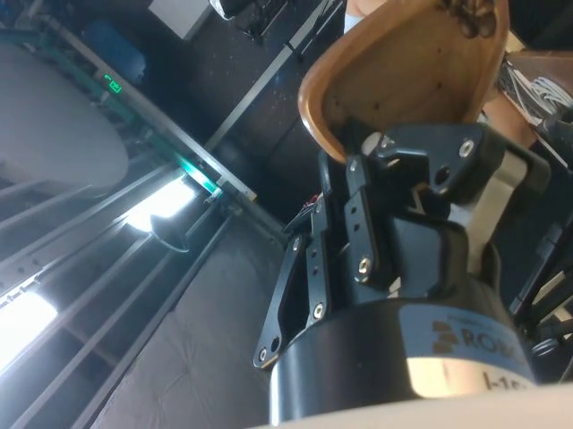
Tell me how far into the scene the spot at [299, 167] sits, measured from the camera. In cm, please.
Depth: 391.7cm.

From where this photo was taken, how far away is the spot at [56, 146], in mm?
I'd say 2921mm.

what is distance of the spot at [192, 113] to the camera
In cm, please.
Approximately 393.0cm.

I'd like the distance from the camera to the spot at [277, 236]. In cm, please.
Estimated at 387.2cm.

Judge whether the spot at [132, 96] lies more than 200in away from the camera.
No.

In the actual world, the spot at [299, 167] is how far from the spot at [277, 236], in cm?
Around 52.2cm.

